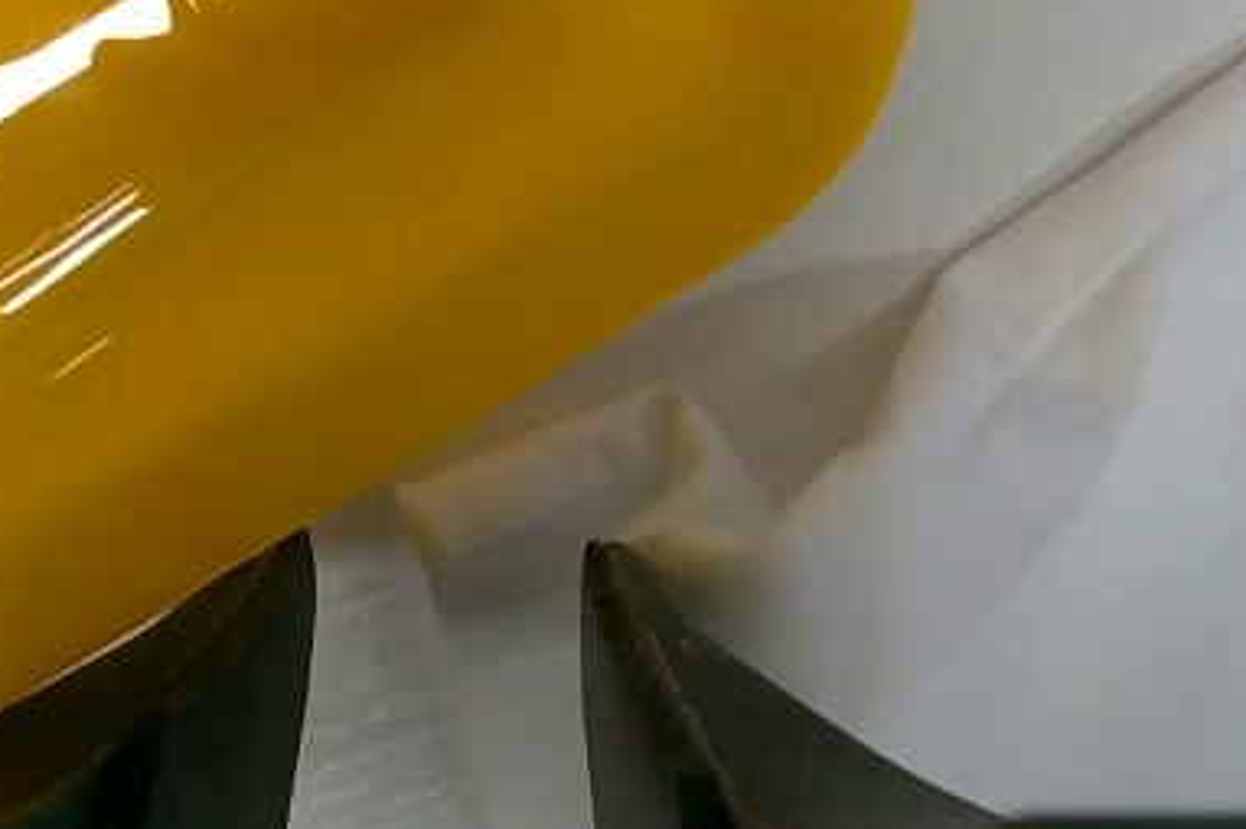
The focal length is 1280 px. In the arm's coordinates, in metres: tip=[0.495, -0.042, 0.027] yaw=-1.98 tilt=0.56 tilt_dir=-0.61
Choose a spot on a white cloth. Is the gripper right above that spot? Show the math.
White cloth: at (1133, 494)
Going straight down, the gripper lands at: (436, 523)
Offset right in the image: about 0.094 m
Offset up in the image: about 0.000 m
Image right, in the arm's axes = (cos(yaw), sin(yaw)) = (cos(-1.98), sin(-1.98)) = (-0.398, -0.917)
Image up, in the arm's axes = (-sin(yaw), cos(yaw)) = (0.917, -0.398)
Move = offset right * image right + offset up * image up = 0.094 * (-0.398, -0.917) + 0.000 * (0.917, -0.398) = (-0.037, -0.086) m
New position = tip + move = (0.495, -0.042) + (-0.037, -0.086) = (0.458, -0.128) m
Length of the move = sqrt((-0.037)^2 + (-0.086)^2) = 0.094 m
Lined up (within 0.02 m)? 0.094 >= 0.02, so no
